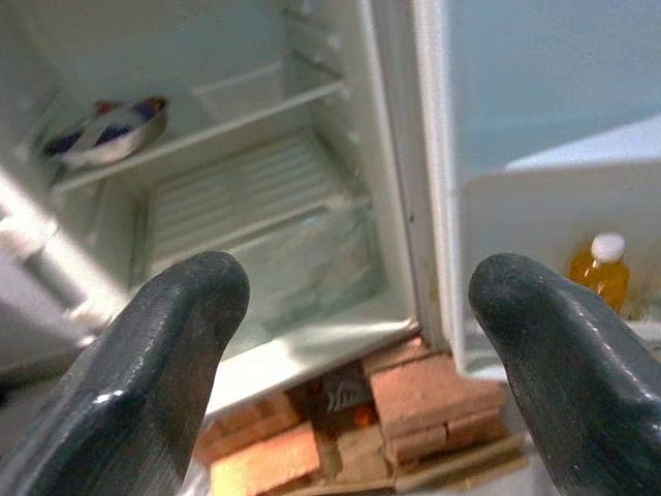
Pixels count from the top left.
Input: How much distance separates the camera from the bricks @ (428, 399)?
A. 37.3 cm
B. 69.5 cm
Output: B
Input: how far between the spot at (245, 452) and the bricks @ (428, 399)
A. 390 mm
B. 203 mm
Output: A
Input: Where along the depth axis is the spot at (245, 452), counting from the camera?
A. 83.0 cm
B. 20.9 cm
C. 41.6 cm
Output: A
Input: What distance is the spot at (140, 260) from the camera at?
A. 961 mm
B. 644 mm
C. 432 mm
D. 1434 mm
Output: B
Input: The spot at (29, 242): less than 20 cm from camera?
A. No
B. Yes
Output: A
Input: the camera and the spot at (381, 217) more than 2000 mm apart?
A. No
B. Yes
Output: A
